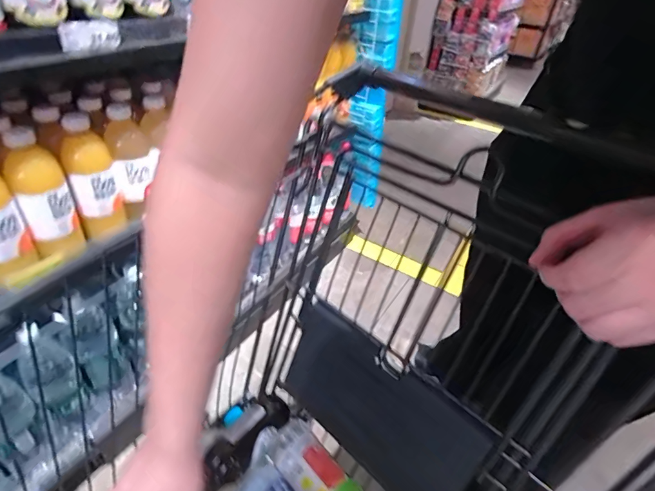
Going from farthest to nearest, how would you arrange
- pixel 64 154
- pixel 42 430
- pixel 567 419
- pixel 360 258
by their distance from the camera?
pixel 42 430
pixel 64 154
pixel 360 258
pixel 567 419

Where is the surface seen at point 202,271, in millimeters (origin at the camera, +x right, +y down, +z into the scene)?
(-91, 19, 279)

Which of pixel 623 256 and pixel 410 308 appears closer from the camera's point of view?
pixel 623 256

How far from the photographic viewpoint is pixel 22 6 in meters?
0.518

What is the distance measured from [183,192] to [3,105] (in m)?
0.695

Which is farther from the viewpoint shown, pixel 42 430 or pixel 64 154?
pixel 42 430

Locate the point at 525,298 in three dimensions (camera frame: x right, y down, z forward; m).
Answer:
(0.182, 0.048, 0.359)

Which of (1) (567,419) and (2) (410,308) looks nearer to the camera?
(1) (567,419)

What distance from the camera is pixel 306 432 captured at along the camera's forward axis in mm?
537

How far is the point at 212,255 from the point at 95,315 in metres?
0.748

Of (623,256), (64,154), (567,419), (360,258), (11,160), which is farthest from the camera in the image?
(64,154)

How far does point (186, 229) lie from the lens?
0.265 metres

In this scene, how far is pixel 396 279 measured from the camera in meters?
0.439

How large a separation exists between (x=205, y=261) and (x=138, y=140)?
0.604 meters

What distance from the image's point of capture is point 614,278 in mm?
247

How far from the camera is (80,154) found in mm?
694

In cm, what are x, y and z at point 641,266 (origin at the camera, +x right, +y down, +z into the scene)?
(19.3, 1.3, 24.1)

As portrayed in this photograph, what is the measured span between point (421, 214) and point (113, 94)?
750 mm

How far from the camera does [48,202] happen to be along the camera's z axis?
645 millimetres

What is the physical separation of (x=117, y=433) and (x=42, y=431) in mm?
179

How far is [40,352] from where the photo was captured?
77.1 centimetres

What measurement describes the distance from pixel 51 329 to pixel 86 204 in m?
0.281

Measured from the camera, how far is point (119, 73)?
843 millimetres
